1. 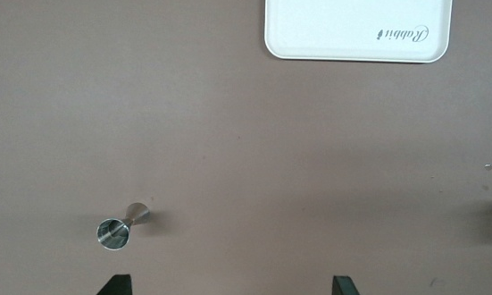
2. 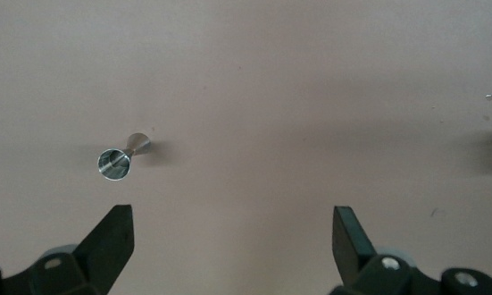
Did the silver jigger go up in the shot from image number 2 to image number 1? No
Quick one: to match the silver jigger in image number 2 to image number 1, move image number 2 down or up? Down
